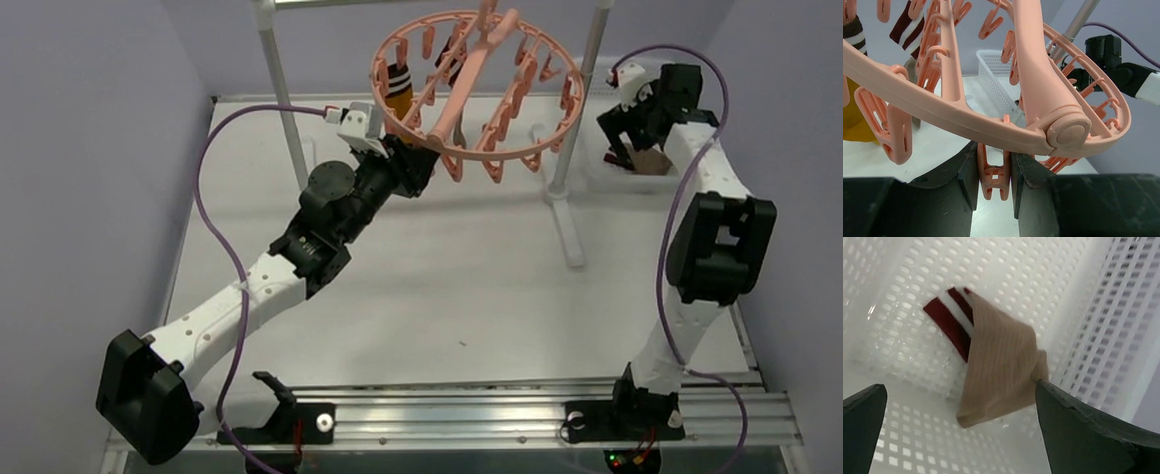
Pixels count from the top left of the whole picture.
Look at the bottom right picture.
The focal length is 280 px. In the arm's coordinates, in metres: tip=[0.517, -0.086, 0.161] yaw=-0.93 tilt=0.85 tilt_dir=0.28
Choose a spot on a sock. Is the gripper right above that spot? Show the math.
Sock: at (998, 357)
Where the gripper would land: (915, 361)
Gap right in the image ≈ 0.075 m
Gap up in the image ≈ 0.002 m
Image right, in the arm's axes = (cos(yaw), sin(yaw)) = (cos(-0.93), sin(-0.93)) = (0.598, -0.802)
Image up, in the arm's axes = (-sin(yaw), cos(yaw)) = (0.802, 0.598)
Move = gap right × image right + gap up × image up = 0.075 × (0.598, -0.802) + 0.002 × (0.802, 0.598) = (0.046, -0.059) m
Target = tip + move = (0.517, -0.086) + (0.046, -0.059) = (0.563, -0.145) m
Distance to move = √(0.046² + (-0.059)²) = 0.075 m
Lined up (within 0.02 m)? 0.075 ≥ 0.02, so no
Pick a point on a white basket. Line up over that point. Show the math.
White basket: at (1081, 273)
Where the gripper would land: (915, 361)
Gap right in the image ≈ 0.194 m
Gap up in the image ≈ 0.093 m
Image right, in the arm's axes = (cos(yaw), sin(yaw)) = (cos(-0.93), sin(-0.93)) = (0.598, -0.802)
Image up, in the arm's axes = (-sin(yaw), cos(yaw)) = (0.802, 0.598)
Move = gap right × image right + gap up × image up = 0.194 × (0.598, -0.802) + 0.093 × (0.802, 0.598) = (0.191, -0.100) m
Target = tip + move = (0.517, -0.086) + (0.191, -0.100) = (0.708, -0.186) m
Distance to move = √(0.191² + (-0.100)²) = 0.216 m
Lined up already (within 0.02 m)? 0.216 ≥ 0.02, so no
